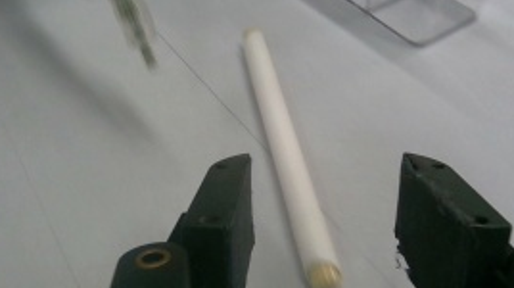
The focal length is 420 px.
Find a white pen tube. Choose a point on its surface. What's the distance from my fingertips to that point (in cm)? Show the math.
Where the fingertips would meet: at (321, 188), depth ~ 11.2 cm
White pen tube: at (284, 144), depth ~ 18.2 cm
Forward = object depth - fingertip depth = 18.2 - 11.2 = 7.0 cm
Right of the fingertips ~ -1.1 cm
Down from the fingertips ~ -1.5 cm
Total distance = sqrt(forward**2 + right**2 + down**2) = sqrt(7.0**2 + (-1.1)**2 + (-1.5)**2) = 7.2 cm
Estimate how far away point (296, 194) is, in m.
0.165
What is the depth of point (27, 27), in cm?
24.3
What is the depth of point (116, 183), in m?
0.178
